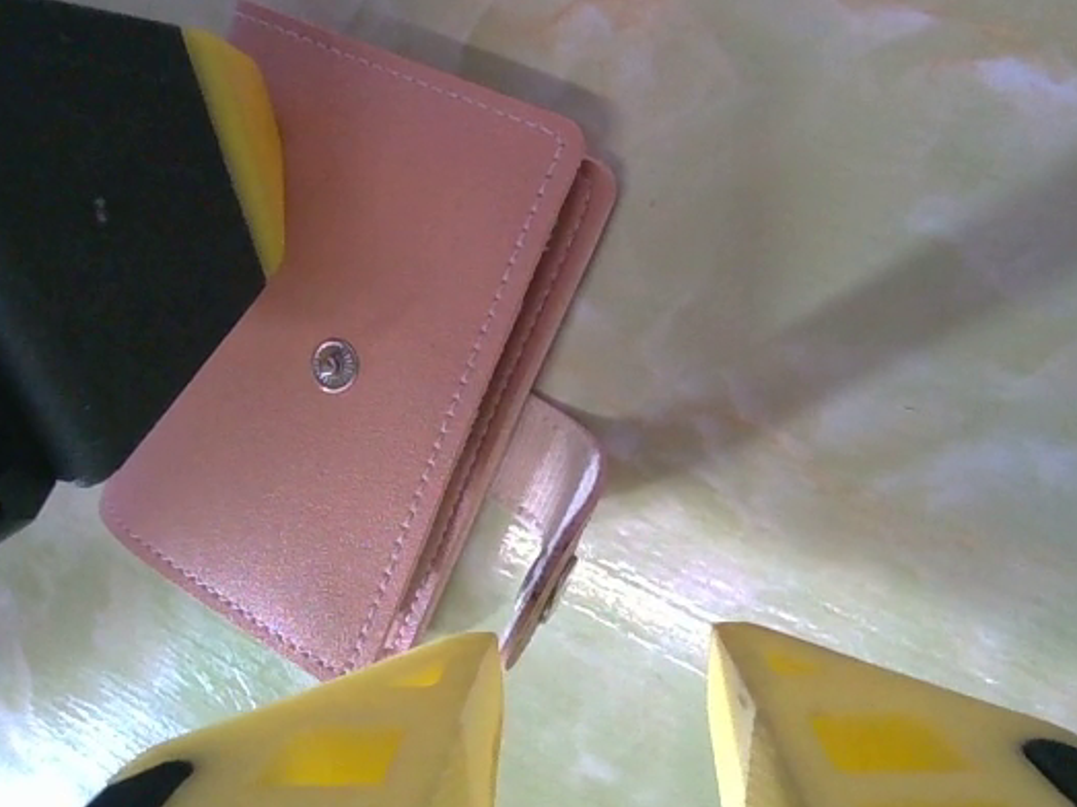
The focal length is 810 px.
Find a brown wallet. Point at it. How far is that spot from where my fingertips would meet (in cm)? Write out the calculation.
Where the fingertips would meet: at (603, 665), depth ≈ 9.3 cm
Brown wallet: at (309, 484), depth ≈ 15.1 cm
Forward = object depth − fingertip depth = 15.1 − 9.3 = 5.8 cm
Right of the fingertips ≈ -5.4 cm
Down from the fingertips ≈ -1.1 cm
Straight-line distance = √(forward² + right² + down²) = √(5.8² + (-5.4)² + (-1.1)²) = 8.0 cm
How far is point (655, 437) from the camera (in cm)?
13.6
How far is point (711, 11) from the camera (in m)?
0.125
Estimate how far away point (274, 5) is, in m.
0.155
